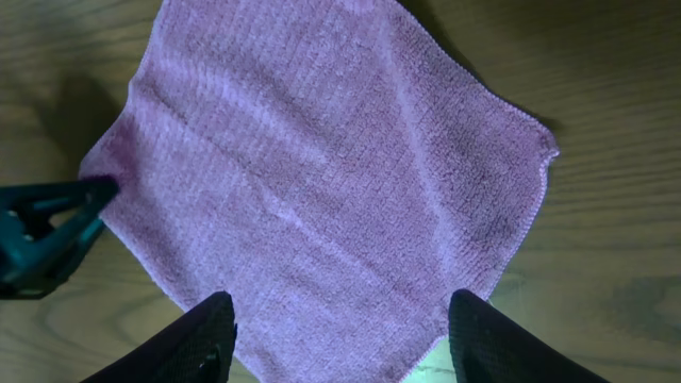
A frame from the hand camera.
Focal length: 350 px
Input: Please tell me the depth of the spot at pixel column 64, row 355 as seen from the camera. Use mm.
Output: about 380 mm
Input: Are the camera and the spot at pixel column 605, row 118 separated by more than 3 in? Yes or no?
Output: yes
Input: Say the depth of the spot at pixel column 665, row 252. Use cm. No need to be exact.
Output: about 18 cm
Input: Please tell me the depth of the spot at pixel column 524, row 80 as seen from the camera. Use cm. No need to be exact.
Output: about 19 cm
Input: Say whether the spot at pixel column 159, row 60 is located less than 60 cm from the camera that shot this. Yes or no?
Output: yes
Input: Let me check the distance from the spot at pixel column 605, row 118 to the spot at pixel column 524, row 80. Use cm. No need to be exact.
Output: about 5 cm
